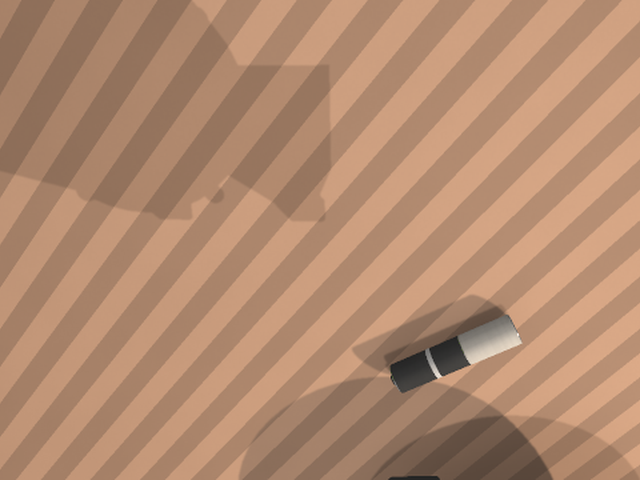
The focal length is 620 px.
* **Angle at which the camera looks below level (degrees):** 66
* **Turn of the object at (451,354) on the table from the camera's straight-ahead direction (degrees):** 56
